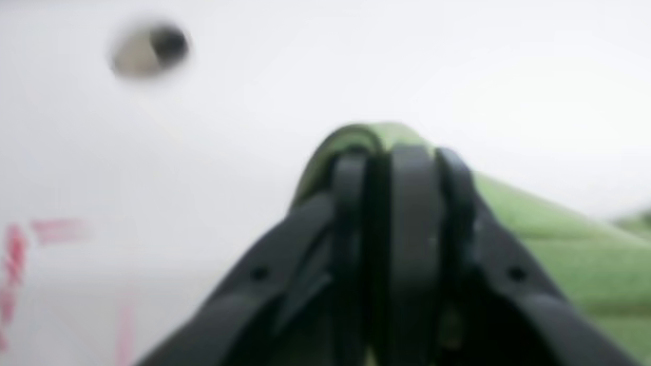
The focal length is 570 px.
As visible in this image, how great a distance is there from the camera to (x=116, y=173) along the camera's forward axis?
433mm

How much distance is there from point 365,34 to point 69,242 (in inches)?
10.60

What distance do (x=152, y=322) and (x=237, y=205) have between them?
0.09m

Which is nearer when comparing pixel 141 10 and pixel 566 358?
pixel 566 358

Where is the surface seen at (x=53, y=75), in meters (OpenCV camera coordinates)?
(-0.217, -0.085, 0.499)

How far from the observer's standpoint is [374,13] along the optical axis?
0.49m

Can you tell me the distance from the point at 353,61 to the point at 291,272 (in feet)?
1.28

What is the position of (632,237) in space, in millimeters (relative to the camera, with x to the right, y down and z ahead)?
(180, 32, 316)

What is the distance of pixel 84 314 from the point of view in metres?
0.38

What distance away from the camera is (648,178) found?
0.36 m

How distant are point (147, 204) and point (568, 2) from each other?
0.36 metres

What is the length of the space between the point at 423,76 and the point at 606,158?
5.83 inches

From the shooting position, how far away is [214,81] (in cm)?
47.0

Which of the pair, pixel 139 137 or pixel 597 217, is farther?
pixel 139 137

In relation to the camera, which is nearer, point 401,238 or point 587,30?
point 401,238

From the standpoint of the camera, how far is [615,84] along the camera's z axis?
40.7 centimetres

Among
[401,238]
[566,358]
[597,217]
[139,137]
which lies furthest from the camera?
[139,137]

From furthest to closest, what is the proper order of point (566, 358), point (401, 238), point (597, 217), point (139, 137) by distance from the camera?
point (139, 137)
point (597, 217)
point (401, 238)
point (566, 358)

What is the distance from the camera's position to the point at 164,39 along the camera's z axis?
506 millimetres

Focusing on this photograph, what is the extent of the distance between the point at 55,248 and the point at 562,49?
394 millimetres

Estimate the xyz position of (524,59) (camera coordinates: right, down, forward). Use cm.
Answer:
(15.4, -9.5, 43.4)

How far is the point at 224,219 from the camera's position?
39.9 cm

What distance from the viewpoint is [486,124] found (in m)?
0.41
